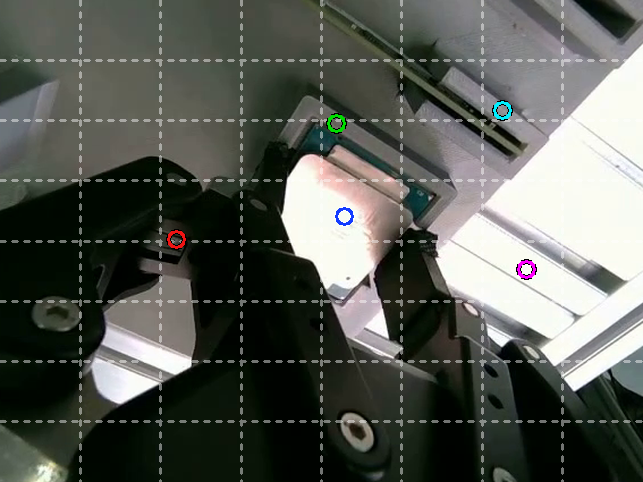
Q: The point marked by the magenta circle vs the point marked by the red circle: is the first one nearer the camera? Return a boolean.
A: false
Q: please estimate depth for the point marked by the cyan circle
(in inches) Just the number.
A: 4.6
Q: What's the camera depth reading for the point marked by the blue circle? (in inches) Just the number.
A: 5.7
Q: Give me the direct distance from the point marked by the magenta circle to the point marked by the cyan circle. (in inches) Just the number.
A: 3.5
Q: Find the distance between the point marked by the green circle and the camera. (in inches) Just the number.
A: 5.2
